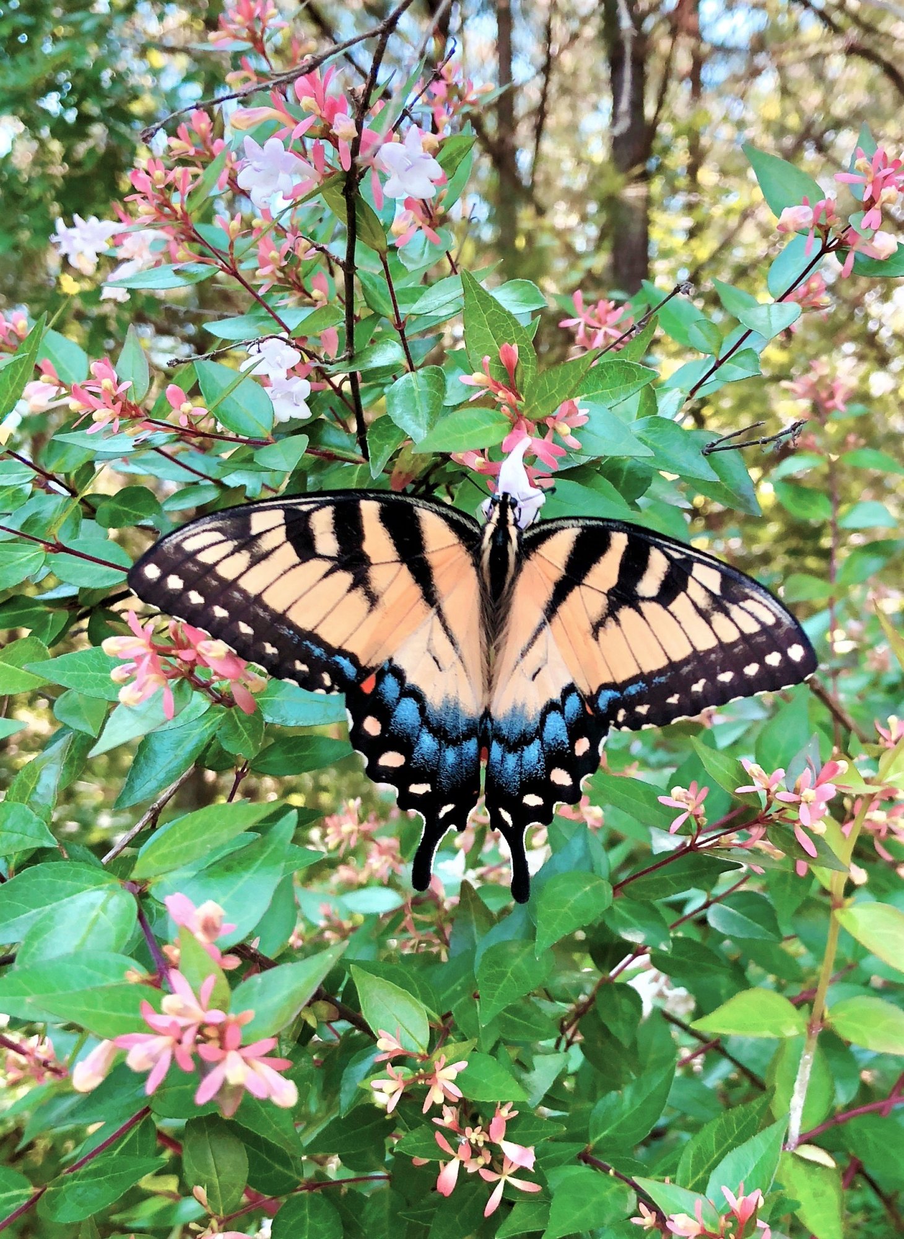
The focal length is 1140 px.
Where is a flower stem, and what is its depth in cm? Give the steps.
Pixel: (822, 986)
Opposite edges: (790, 1150), (867, 795)
Span in the image = sqrt((867 - 790)^2 + (1150 - 795)^2) = 363 px
Real span: about 5.5 cm
Distance = focal length * real span / span in the image = 1140 * 5.5 / 363 = 17.3 cm
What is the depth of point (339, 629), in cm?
19.1
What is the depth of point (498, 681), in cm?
21.3
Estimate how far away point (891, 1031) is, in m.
0.16
